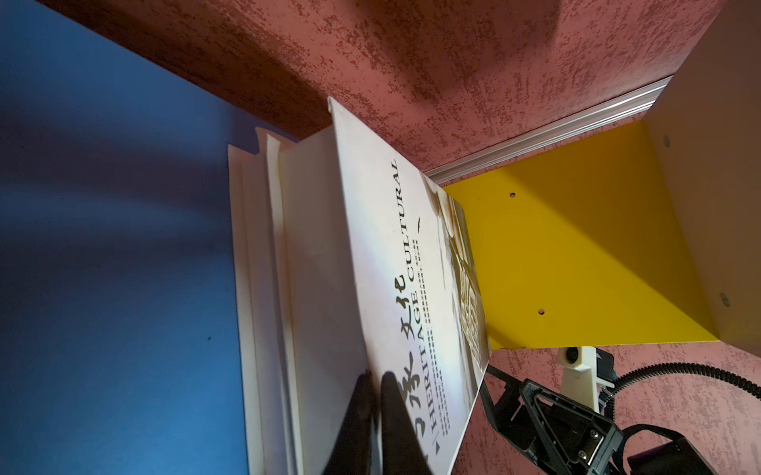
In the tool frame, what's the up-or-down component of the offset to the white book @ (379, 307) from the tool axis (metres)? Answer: 0.017 meters up
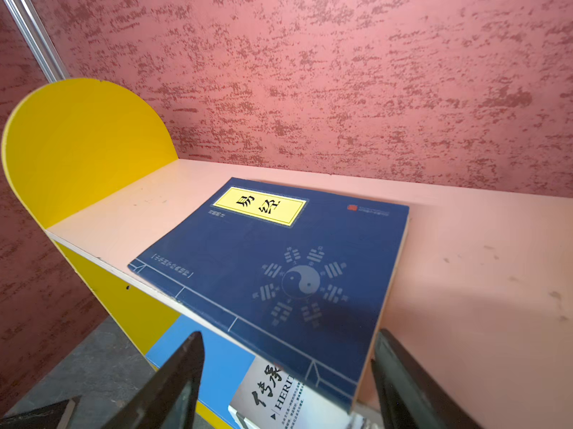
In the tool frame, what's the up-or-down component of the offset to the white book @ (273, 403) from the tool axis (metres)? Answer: 0.228 meters down
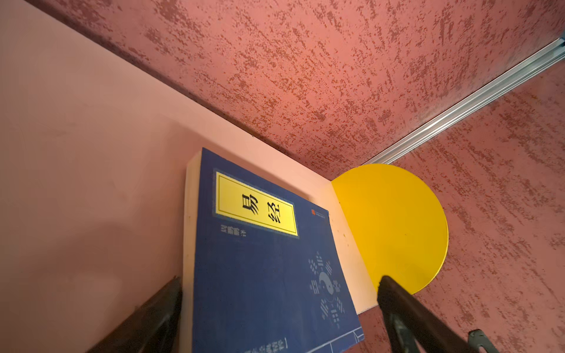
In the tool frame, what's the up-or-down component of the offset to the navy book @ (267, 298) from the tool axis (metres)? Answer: 0.034 meters down
